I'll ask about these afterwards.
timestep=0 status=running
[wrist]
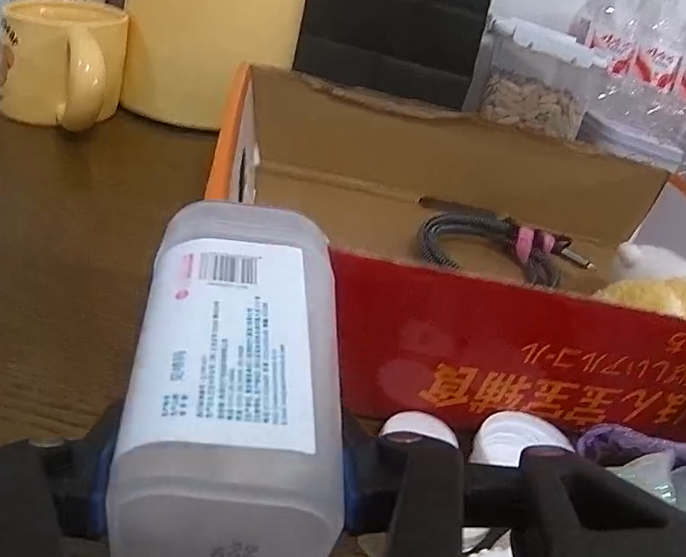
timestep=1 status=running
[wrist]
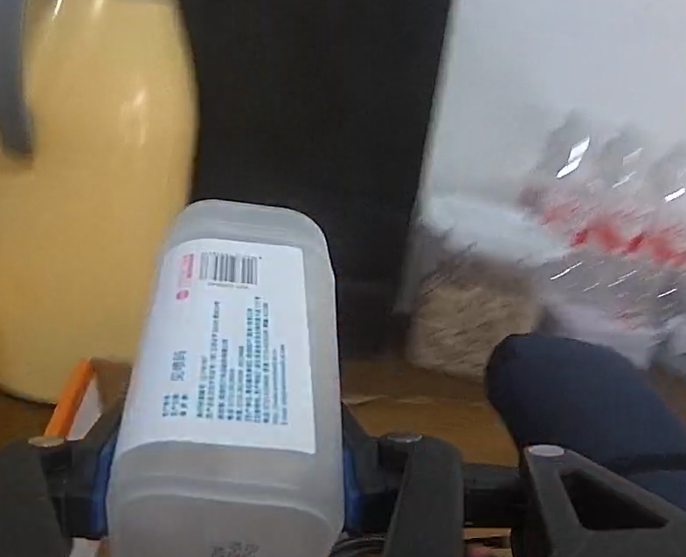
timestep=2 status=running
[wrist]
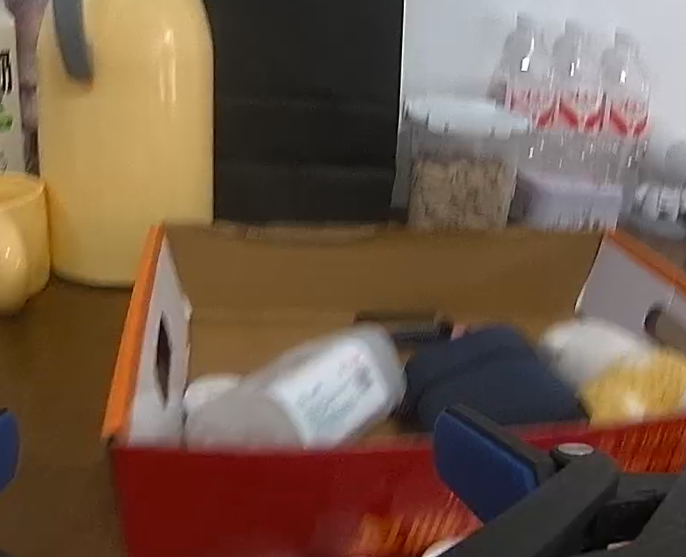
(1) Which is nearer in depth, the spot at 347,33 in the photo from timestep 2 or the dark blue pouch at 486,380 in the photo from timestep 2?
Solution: The dark blue pouch at 486,380 in the photo from timestep 2 is nearer.
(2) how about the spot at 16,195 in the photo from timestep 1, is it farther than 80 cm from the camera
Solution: no
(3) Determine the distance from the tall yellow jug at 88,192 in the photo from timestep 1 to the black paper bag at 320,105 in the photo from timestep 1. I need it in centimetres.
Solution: approx 20.1 cm
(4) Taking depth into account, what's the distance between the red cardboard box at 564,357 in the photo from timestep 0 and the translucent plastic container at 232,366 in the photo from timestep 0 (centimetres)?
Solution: I get 16.0 cm.
